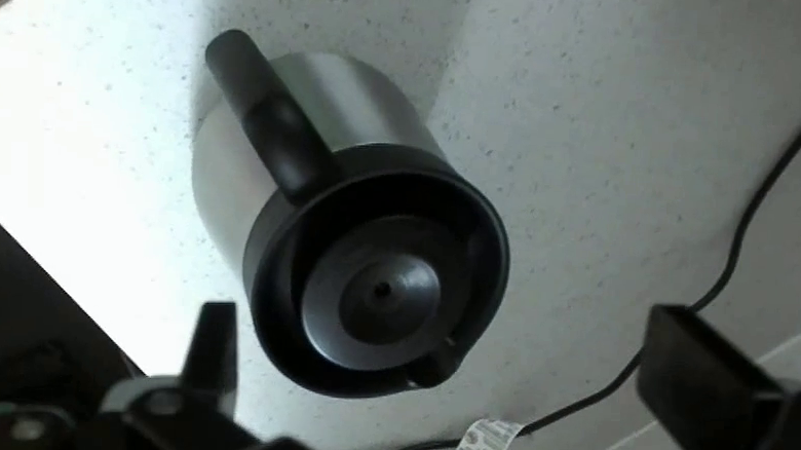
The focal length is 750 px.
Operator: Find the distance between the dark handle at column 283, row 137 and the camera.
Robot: The dark handle at column 283, row 137 sits about 33.1 centimeters away.
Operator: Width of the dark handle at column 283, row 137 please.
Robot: 2.6 centimeters
